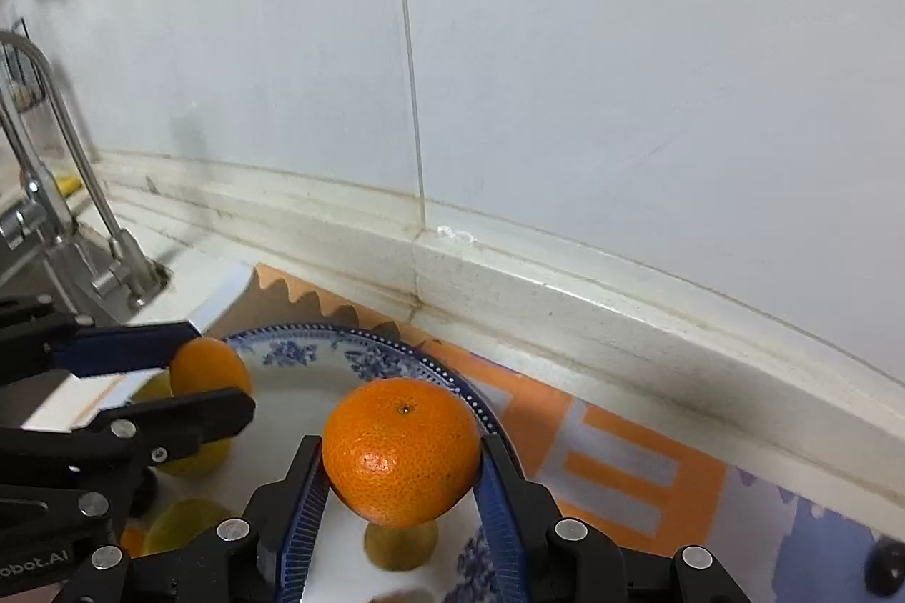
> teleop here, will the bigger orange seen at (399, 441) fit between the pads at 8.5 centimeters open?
yes
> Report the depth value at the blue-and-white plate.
22.1 centimeters
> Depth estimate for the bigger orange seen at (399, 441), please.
10.1 centimeters
